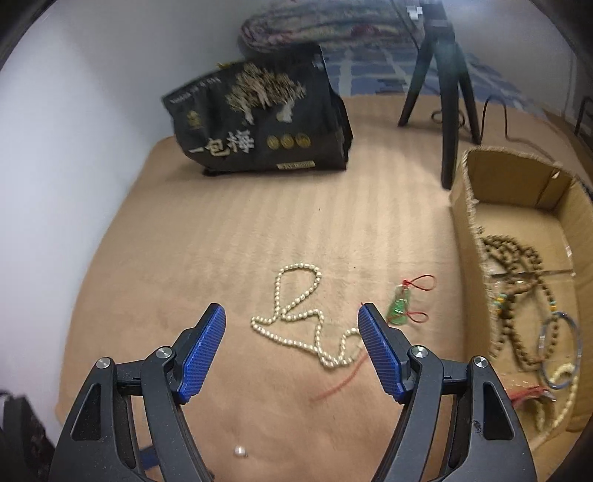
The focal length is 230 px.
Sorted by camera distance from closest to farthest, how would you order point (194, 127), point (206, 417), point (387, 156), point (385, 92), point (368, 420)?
1. point (368, 420)
2. point (206, 417)
3. point (387, 156)
4. point (194, 127)
5. point (385, 92)

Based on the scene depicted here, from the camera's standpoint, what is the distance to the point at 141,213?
0.346 meters

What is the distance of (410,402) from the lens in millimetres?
49

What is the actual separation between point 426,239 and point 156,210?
0.382 m

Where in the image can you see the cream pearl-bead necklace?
(296,319)

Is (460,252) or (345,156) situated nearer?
(460,252)

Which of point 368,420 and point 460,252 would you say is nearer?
point 368,420

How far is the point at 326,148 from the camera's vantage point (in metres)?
0.223

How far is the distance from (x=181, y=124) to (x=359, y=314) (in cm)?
31.9

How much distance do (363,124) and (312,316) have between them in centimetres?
27.3

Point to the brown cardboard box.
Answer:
[511,178]

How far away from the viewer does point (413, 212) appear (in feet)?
0.626

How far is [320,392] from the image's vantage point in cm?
13.8

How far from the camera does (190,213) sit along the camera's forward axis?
0.291 meters

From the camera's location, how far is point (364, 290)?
0.555 feet

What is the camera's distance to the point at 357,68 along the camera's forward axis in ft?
1.533

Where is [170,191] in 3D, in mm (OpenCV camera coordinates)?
(-209, -94, 345)

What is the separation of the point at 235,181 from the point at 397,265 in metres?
0.230

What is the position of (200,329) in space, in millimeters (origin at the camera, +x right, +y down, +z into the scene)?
(-39, 36, 88)
